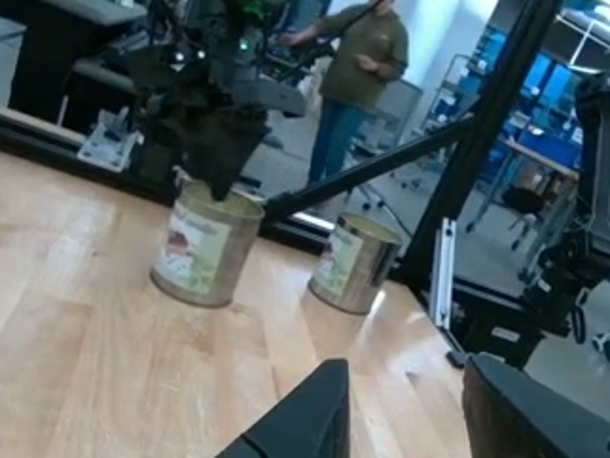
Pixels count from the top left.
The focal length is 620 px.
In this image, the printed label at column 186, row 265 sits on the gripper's left.
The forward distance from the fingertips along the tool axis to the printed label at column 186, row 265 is 15.5 inches.
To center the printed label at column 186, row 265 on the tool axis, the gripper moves 5.7 inches left and 4.6 inches down.
